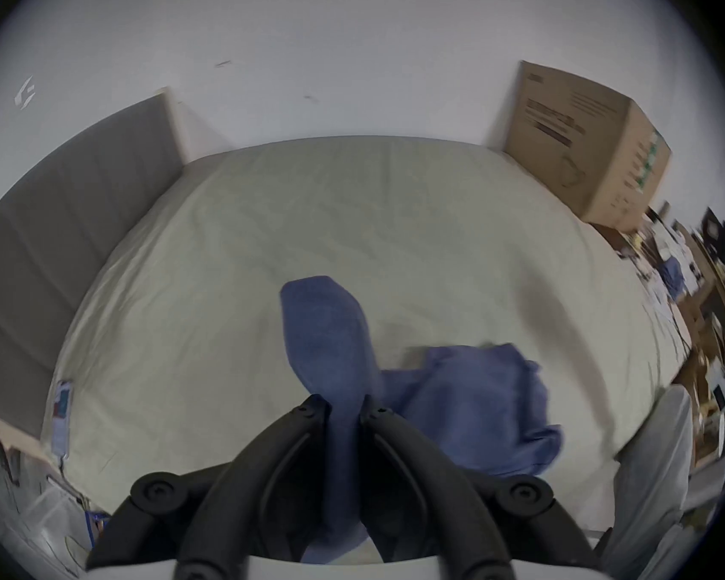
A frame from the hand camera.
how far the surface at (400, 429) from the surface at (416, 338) Approximately 25.1 centimeters.
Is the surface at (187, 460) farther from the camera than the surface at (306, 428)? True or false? True.
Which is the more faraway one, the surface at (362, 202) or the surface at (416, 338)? The surface at (362, 202).
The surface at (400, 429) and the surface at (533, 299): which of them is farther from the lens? The surface at (533, 299).
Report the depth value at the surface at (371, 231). Approximately 46.0 centimeters.
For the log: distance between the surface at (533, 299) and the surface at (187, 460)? Approximately 58.1 centimeters.
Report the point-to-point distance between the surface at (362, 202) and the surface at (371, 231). Approximately 10.7 centimeters.
